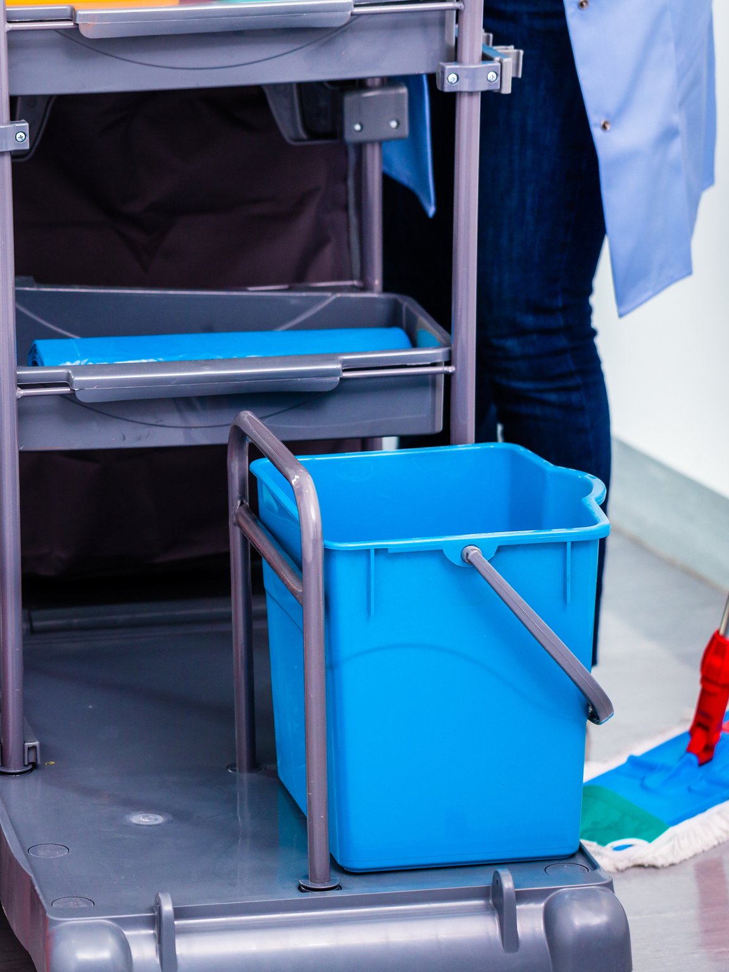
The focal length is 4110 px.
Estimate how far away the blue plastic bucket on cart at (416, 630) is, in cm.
319.3
